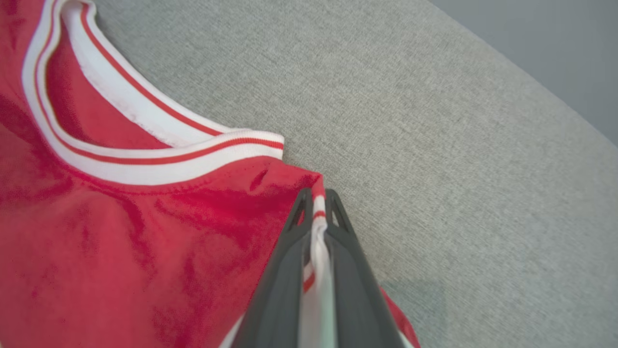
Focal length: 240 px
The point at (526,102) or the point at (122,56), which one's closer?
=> The point at (122,56).
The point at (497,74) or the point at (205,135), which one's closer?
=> The point at (205,135).
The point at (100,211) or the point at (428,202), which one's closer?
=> The point at (100,211).
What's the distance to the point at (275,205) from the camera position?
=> 11.8cm.
